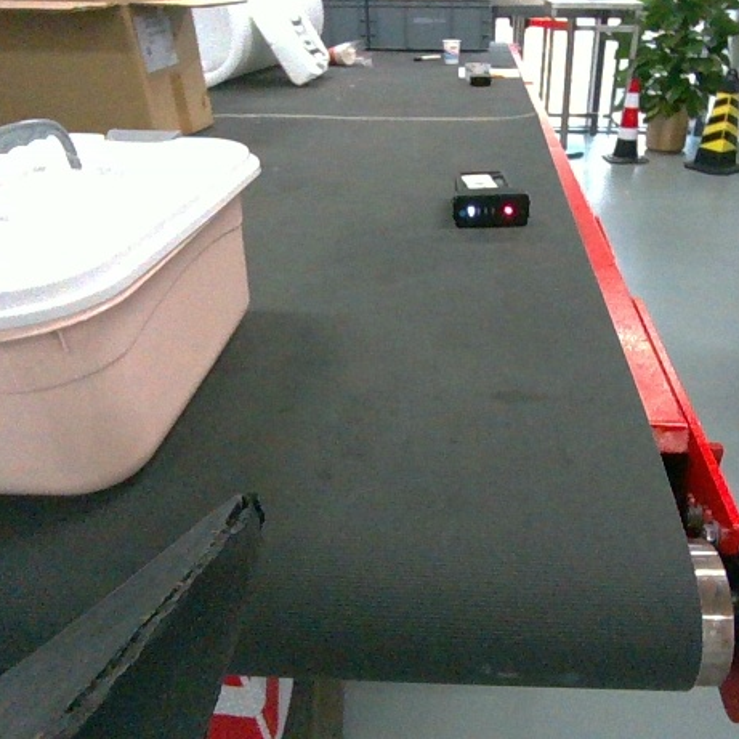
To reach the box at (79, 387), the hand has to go left.
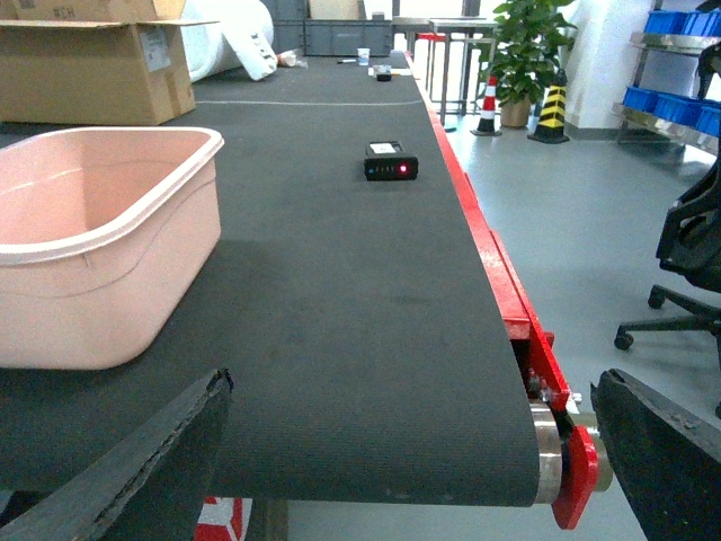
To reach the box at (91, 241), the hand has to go left.
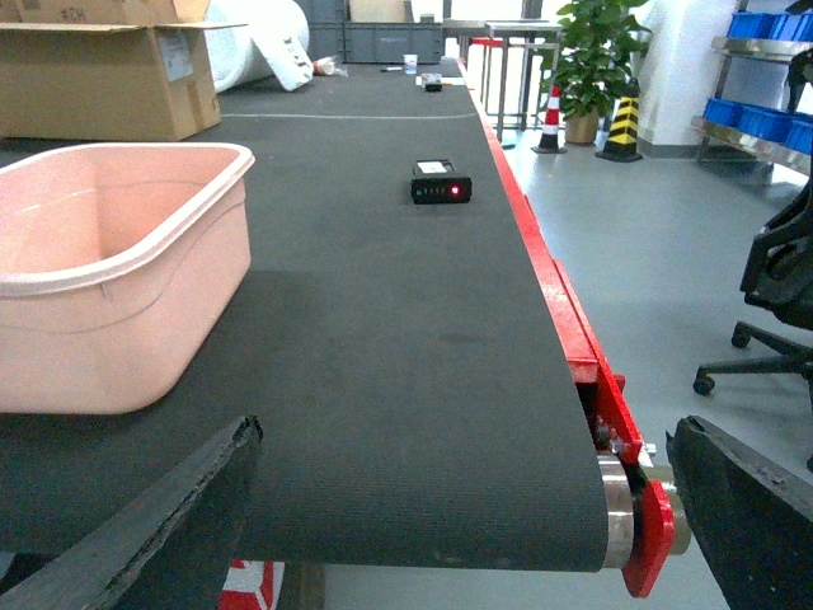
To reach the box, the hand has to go left.
